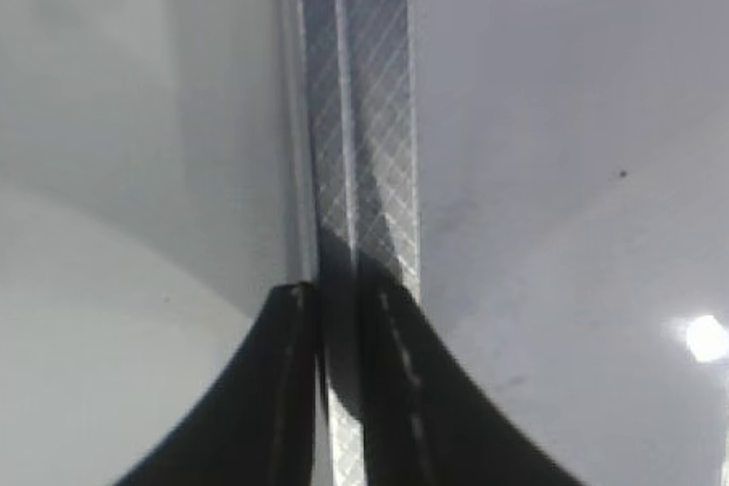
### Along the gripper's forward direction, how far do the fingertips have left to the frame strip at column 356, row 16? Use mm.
Around 15 millimetres

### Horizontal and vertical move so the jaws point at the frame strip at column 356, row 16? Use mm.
Right: 2 millimetres, up: 51 millimetres

